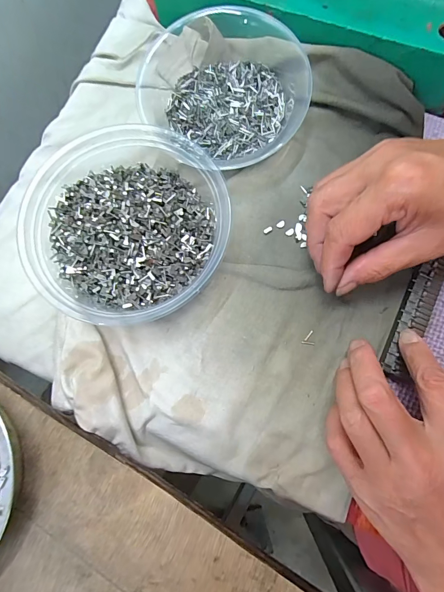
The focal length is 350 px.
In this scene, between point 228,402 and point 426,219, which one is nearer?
point 426,219

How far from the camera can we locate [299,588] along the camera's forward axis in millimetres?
191

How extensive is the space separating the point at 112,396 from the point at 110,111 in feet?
0.814

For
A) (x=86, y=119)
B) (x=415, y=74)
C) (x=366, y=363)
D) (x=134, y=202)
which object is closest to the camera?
(x=366, y=363)

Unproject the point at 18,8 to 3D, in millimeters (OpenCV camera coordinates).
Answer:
(-235, -332, 400)

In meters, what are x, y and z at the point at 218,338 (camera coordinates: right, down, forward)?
(-0.003, 0.030, 0.247)

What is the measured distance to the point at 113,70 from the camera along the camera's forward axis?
317 millimetres

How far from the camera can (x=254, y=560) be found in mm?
194

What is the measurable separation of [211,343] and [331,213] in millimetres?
118

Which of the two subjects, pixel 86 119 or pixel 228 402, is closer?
pixel 228 402

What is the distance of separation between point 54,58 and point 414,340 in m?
0.548

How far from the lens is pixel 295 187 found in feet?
0.893

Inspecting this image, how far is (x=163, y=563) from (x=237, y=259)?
0.641 feet

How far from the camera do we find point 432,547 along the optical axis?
0.179m

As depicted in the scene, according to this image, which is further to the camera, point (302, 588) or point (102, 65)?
point (102, 65)

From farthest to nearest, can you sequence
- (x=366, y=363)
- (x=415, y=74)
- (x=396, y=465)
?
(x=415, y=74)
(x=366, y=363)
(x=396, y=465)

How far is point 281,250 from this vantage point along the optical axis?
0.261 metres

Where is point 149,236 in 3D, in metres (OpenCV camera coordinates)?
(-0.047, -0.039, 0.225)

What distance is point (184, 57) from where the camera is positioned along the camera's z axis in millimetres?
300

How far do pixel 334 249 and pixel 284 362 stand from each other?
86 millimetres

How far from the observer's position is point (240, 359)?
0.244 m

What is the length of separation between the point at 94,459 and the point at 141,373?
61 mm

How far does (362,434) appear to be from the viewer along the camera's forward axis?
185mm
